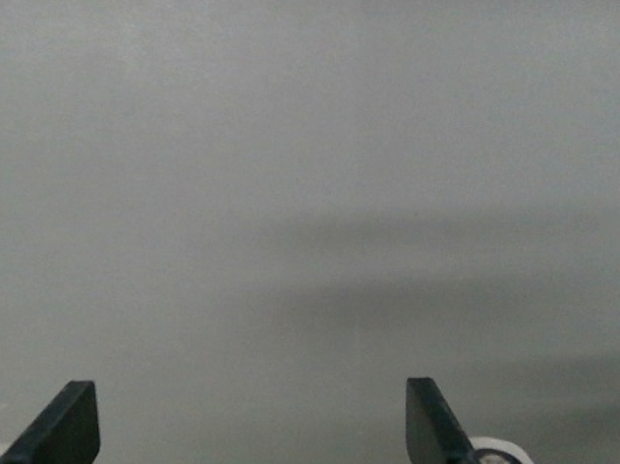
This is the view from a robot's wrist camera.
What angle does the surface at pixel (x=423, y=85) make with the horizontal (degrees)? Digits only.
0
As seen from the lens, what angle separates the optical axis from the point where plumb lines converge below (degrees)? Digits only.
14
